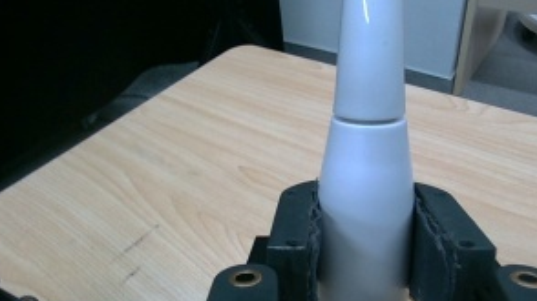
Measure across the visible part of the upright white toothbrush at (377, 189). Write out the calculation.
Actual size ≈ 2.1 cm
Edges: (318, 189), (413, 190)
Size in the image = √((413 - 318)² + (190 - 189)²) = 95 px
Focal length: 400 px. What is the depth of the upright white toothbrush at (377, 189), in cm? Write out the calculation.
Distance from the camera = focal length × actual size / size in the image = 400 × 2.1 / 95 = 8.8 cm
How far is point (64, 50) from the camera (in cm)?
119.8
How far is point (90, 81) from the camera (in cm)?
130.1
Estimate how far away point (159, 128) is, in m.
0.381
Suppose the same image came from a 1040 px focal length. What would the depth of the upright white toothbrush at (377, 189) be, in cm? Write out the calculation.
Distance from the camera = focal length × actual size / size in the image = 1040 × 2.1 / 95 = 23.0 cm
